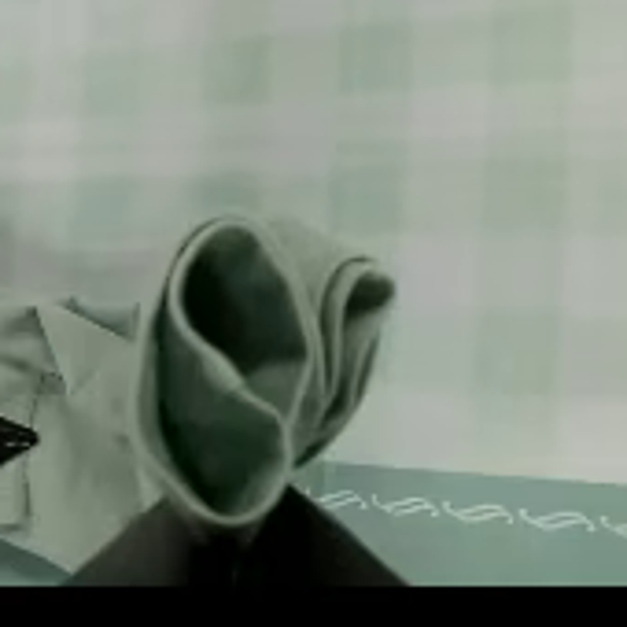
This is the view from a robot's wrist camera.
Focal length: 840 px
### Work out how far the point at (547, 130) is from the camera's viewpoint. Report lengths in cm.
Roughly 43.3 centimetres

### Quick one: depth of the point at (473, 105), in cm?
Roughly 44.5 centimetres

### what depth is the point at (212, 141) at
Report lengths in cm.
Roughly 48.2 centimetres

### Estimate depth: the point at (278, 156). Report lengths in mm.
Roughly 469 millimetres

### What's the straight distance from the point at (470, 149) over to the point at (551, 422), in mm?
Roughly 142 millimetres

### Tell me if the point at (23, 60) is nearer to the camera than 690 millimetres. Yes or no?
Yes

